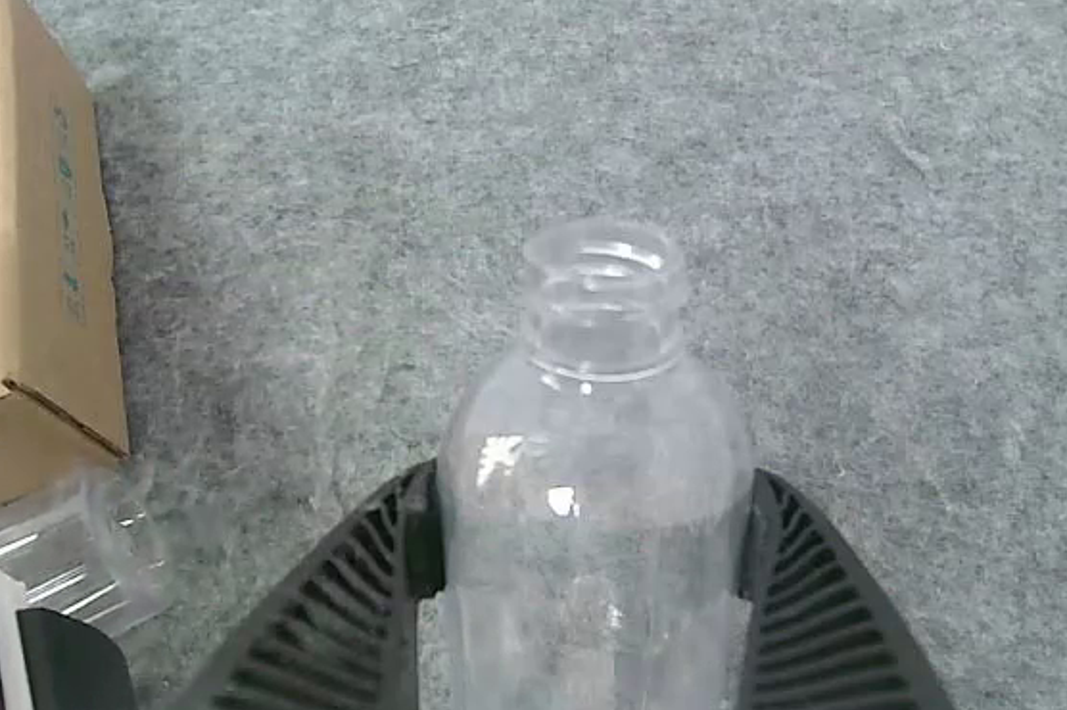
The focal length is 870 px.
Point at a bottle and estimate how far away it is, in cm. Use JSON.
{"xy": [597, 469], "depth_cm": 11.9}
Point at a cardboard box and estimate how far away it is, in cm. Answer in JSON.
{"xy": [50, 415], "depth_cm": 20.9}
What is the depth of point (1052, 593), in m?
0.22
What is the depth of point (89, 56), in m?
0.31
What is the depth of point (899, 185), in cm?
27.3
